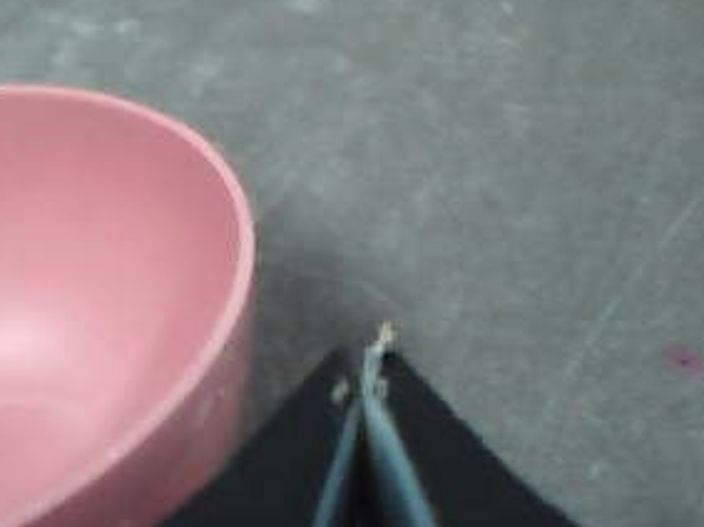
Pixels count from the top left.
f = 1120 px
1. Need depth of pixel 200,311 from the camera. Answer in cm.
24 cm
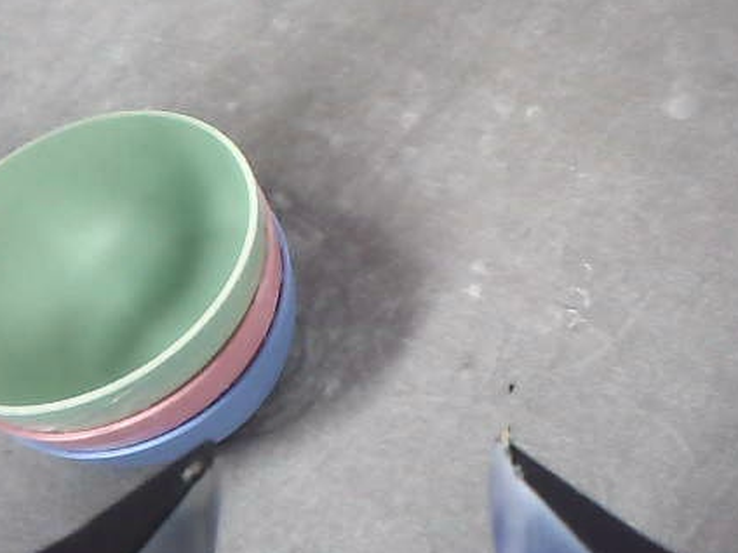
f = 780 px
2. Need depth of pixel 590,253 from the camera. Answer in cm.
39 cm
